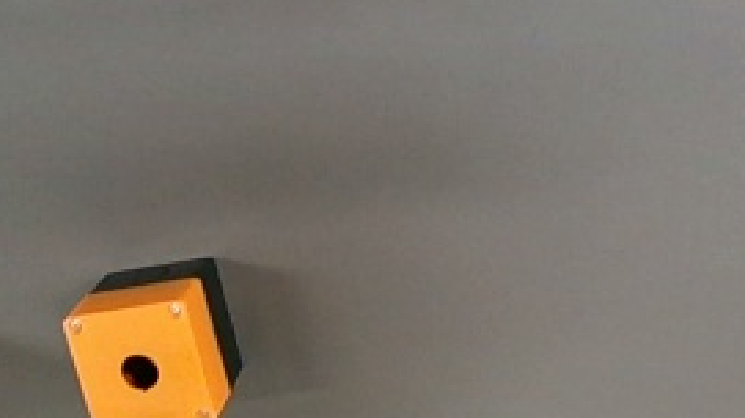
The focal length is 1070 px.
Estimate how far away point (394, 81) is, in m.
0.613
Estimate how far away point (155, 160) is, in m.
0.631
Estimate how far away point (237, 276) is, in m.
0.645
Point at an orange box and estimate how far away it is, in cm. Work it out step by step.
Position in the image: (149, 339)
Edge pixels: (76, 370), (231, 332)
Size in the image = √((231 - 76)² + (370 - 332)²) = 160 px
Actual size ≈ 8.8 cm
Depth = focal length × actual size / size in the image = 1070 × 8.8 / 160 = 58.9 cm
